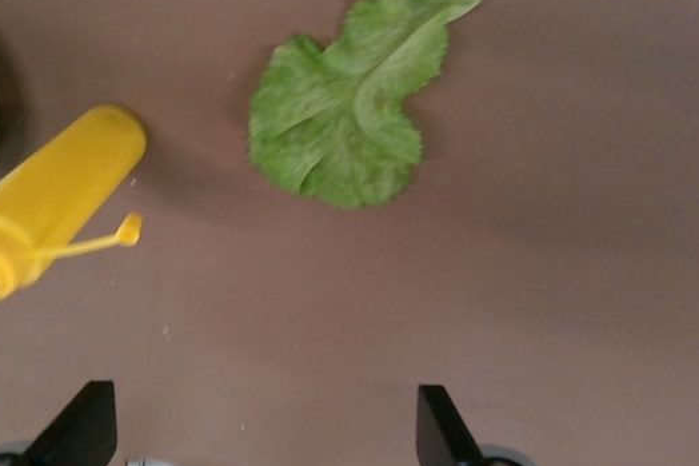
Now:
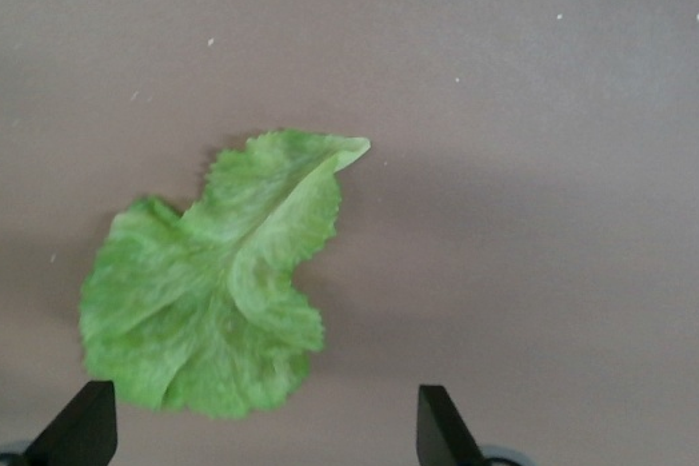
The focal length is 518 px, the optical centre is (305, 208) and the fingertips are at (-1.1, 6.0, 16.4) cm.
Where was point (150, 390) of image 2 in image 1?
[292, 179]
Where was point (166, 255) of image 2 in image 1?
[310, 81]
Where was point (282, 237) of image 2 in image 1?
[398, 73]
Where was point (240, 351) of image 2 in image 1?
[359, 159]
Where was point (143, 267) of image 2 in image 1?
[293, 88]
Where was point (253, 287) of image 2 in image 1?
[372, 110]
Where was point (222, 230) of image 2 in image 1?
[352, 64]
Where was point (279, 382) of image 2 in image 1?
[385, 186]
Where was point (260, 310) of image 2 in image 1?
[376, 128]
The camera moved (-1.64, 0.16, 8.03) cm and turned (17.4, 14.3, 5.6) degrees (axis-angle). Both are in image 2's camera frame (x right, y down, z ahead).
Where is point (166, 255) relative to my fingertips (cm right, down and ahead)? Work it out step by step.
Same point in image 1: (310, 81)
Lens distortion: small
Without the rotation = (310, 81) rotated by (-17.4, -14.3, -5.6) degrees = (174, 247)
Disparity in x = 174 - 166 = 8 px, too small to triangulate
Depth by eye: about 23.3 cm
Right of the camera = (x - centre x) * depth / focal length = (166 - 305) * 23.3 / 518 = -6.3 cm
Down from the camera = (y - centre y) * depth / focal length = (255 - 208) * 23.3 / 518 = 2.1 cm
Offset = (right, down, depth) - fingertips = (-6.3, 2.1, 23.3) - (-1.1, 6.0, 16.4) = (-5.2, -3.9, 6.9) cm
Between the fingers? no
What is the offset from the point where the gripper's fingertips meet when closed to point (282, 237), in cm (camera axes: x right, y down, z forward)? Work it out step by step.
Same point in image 1: (398, 73)
Lens distortion: small
Without the rotation = (398, 73) rotated by (-17.4, -14.3, -5.6) degrees = (261, 233)
Disparity in x = 261 - 282 = -21 px
Pixels from centre = 261 - 305 = -44 px
Depth = (focal length * move right - pixels from centre * move ahead) / disparity = (518 * (-1.64) - (-44) * 8.03) / (-21) = (-849.52 - (-353.32)) / (-21) = -496.2 / (-21) = 23.6 cm
Right of the camera = (x - centre x) * depth / focal length = (282 - 305) * 23.6 / 518 = -1.0 cm
Down from the camera = (y - centre y) * depth / focal length = (237 - 208) * 23.6 / 518 = 1.3 cm
Offset = (right, down, depth) - fingertips = (-1.0, 1.3, 23.6) - (-1.1, 6.0, 16.4) = (0.1, -4.7, 7.2) cm
Between the fingers? no
